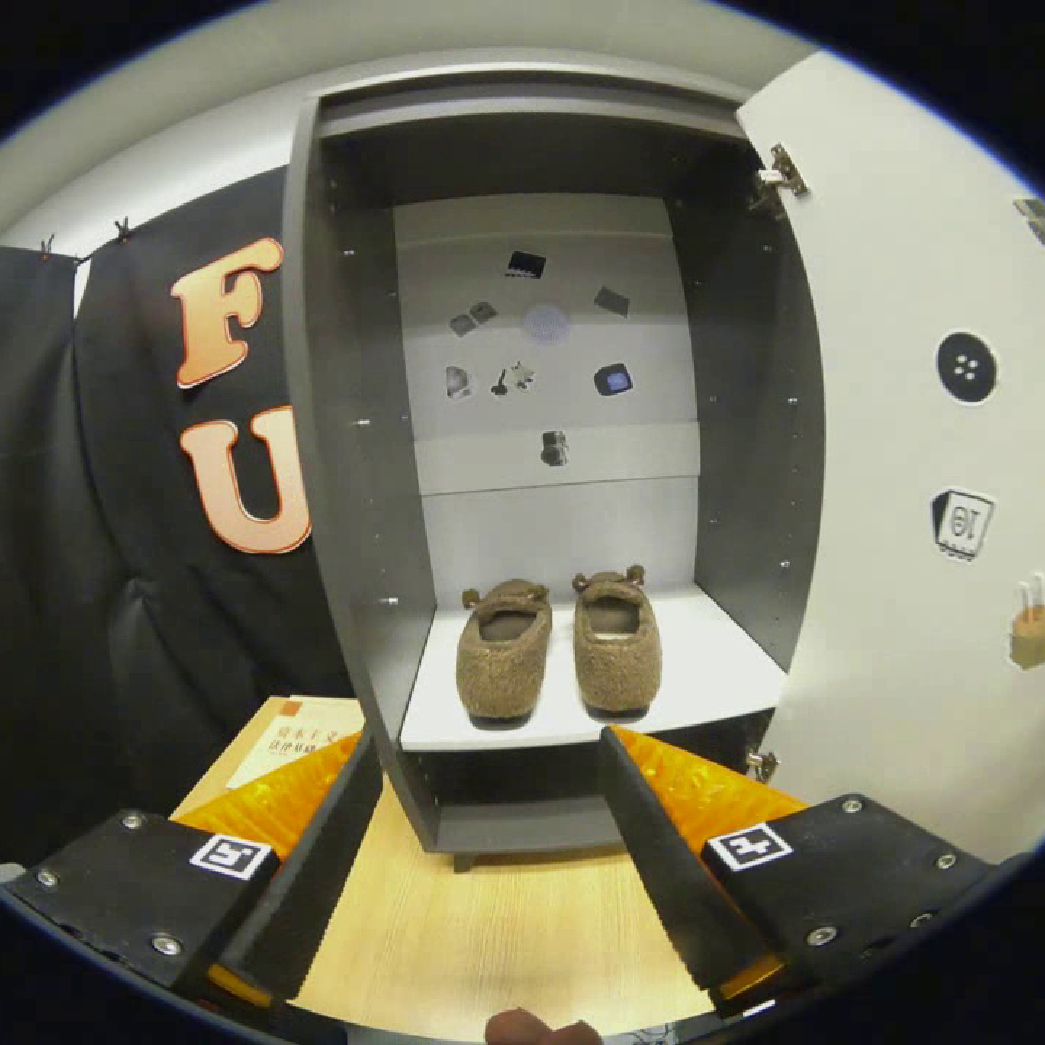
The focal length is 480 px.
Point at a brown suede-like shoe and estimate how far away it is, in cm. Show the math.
Location: (616, 626)
Edges: (573, 644), (658, 639)
Size in pixels = √((658 − 573)² + (644 − 639)²) = 85 px
Actual size ≈ 6.6 cm
Distance = focal length × actual size / size in pixels = 480 × 6.6 / 85 = 37.3 cm
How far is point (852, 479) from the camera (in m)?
0.233
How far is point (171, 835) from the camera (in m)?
0.064
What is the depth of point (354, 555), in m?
0.306
